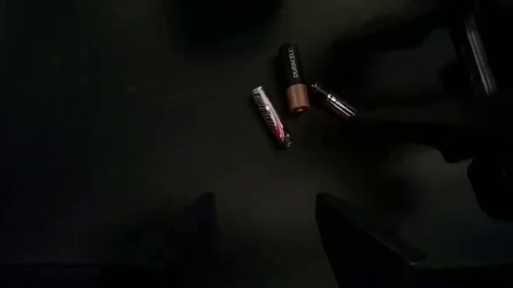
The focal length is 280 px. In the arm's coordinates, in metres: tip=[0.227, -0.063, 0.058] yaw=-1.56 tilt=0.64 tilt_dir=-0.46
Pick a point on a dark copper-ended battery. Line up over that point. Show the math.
Dark copper-ended battery: at (288, 52)
Going straight down, the gripper lands at: (222, 209)
Gap right in the picture ≈ 0.044 m
Gap up in the picture ≈ 0.111 m
Picture right, in the arm's axes = (cos(yaw), sin(yaw)) = (cos(-1.56), sin(-1.56)) = (0.011, -1.000)
Picture up, in the arm's axes = (-sin(yaw), cos(yaw)) = (1.000, 0.011)
Move = gap right × picture right + gap up × picture up = 0.044 × (0.011, -1.000) + 0.111 × (1.000, 0.011) = (0.111, -0.043) m
Goal = tip + move = (0.227, -0.063) + (0.111, -0.043) = (0.338, -0.106) m
Distance to move = √(0.111² + (-0.043)²) = 0.119 m
Already lined up (within 0.02 m)? 0.119 ≥ 0.02, so no
